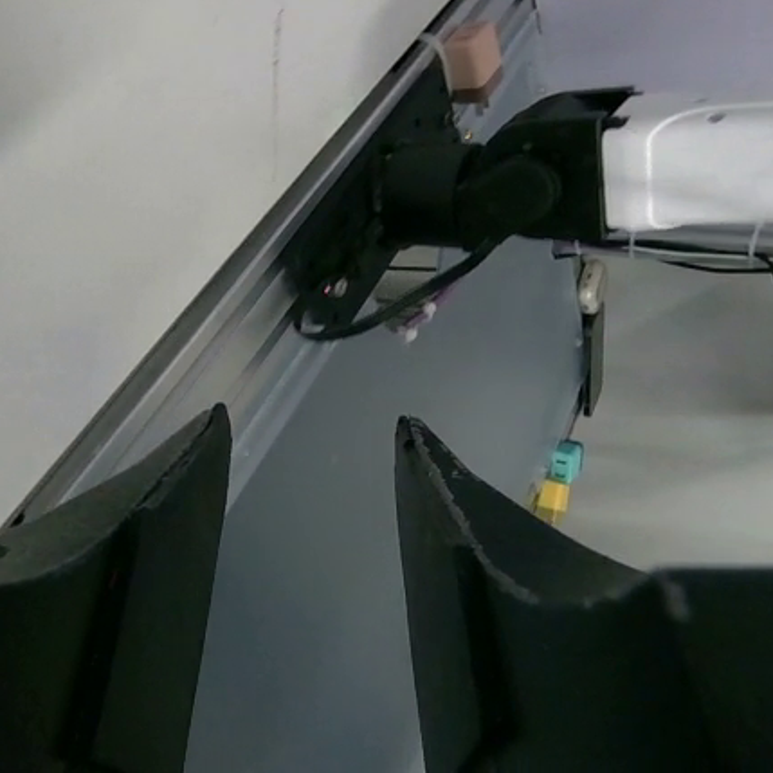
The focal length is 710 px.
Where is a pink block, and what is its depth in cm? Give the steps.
Location: (472, 58)
Edge pixels: (465, 22), (481, 105)
Size in pixels = √((481 − 465)² + (105 − 22)²) = 85 px
Physical size ≈ 5.9 cm
Depth = focal length × physical size / size in pixels = 710 × 5.9 / 85 = 49.3 cm
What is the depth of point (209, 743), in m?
0.387
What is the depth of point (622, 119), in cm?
33.1
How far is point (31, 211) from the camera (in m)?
0.261
